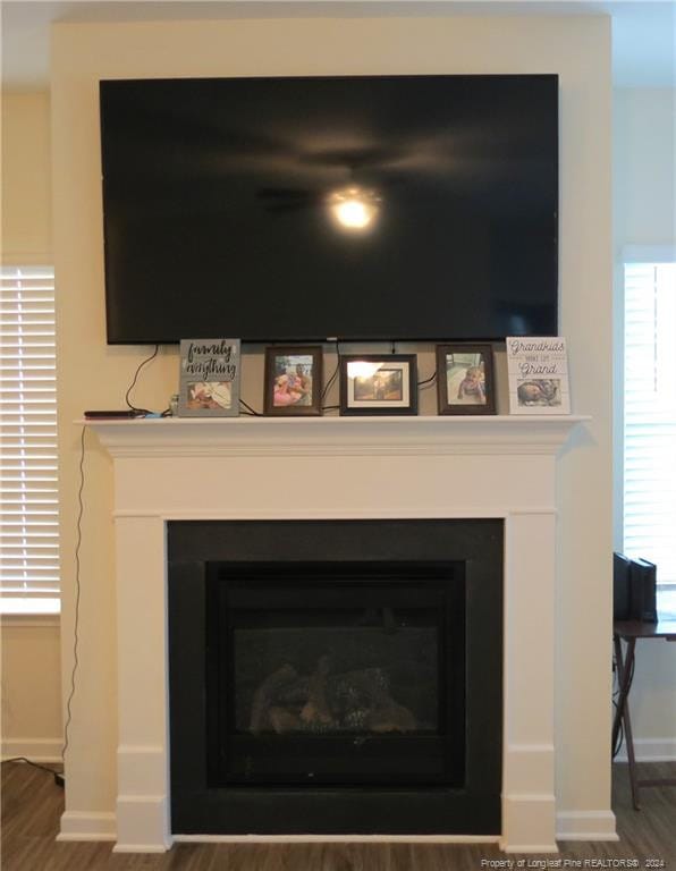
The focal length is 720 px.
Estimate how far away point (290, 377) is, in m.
2.402
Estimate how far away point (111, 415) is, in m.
2.350
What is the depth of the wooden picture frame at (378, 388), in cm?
239.1
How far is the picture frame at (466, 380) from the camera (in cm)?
239.1
